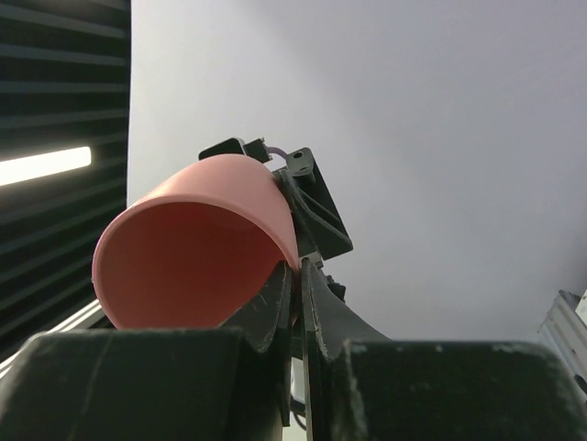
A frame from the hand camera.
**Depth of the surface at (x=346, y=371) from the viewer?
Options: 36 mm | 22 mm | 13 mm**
36 mm

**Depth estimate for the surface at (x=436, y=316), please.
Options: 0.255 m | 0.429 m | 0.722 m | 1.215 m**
0.722 m

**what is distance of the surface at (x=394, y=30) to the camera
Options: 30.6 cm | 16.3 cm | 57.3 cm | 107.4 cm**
57.3 cm

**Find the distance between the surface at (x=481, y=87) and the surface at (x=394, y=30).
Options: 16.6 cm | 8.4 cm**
16.6 cm

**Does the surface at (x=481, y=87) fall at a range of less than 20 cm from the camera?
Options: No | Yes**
No

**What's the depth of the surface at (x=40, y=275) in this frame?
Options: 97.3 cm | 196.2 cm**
196.2 cm

